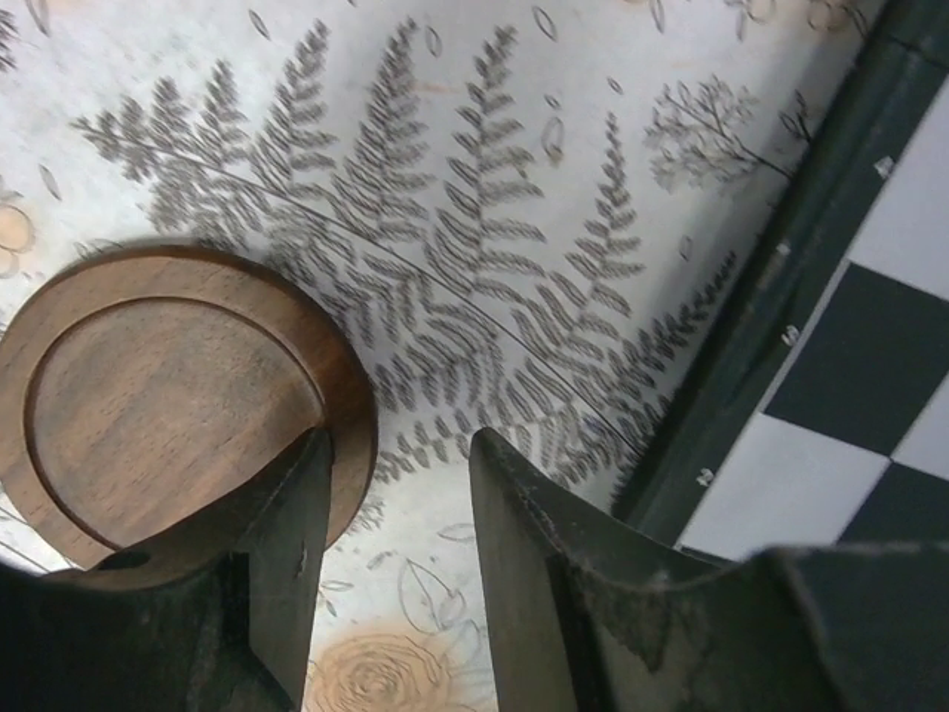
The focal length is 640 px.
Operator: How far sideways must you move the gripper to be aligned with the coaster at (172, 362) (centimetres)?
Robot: 5.1 centimetres left
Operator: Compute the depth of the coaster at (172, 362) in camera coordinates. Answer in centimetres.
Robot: 14.3 centimetres
